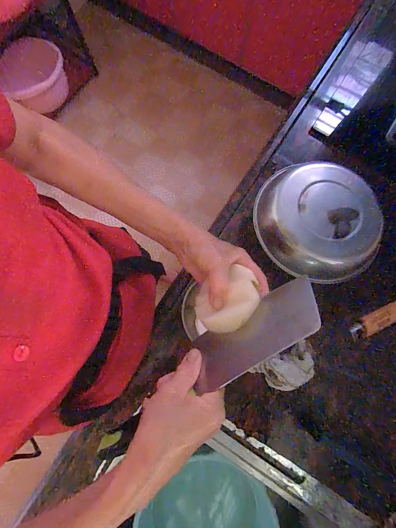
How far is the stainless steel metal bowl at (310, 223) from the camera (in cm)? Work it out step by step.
Endpoints: (252, 223), (384, 223)
Real span ≈ 20.4 cm
Span in pixels = 384 − 252 = 132 px
Focal length ≈ 250 px
Distance from the camera = focal length × real span / span in pixels = 250 × 20.4 / 132 = 38.6 cm
